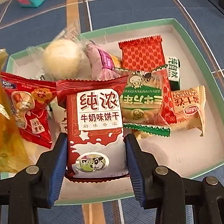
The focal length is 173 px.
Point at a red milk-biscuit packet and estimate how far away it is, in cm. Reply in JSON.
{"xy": [96, 122], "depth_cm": 11.3}
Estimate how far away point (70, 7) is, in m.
0.347
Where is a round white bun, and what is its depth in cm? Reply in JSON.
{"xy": [62, 59], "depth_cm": 22.3}
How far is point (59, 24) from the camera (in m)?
0.325
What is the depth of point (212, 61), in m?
0.235
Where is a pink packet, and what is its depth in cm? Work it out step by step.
Pixel: (100, 63)
Endpoints: (90, 63), (112, 58)
Apparent span = sqrt((112 - 90)^2 + (63 - 58)^2) = 23 px
True span: about 2.9 cm
Distance from the camera = focal length * true span / apparent span = 173 * 2.9 / 23 = 21.8 cm
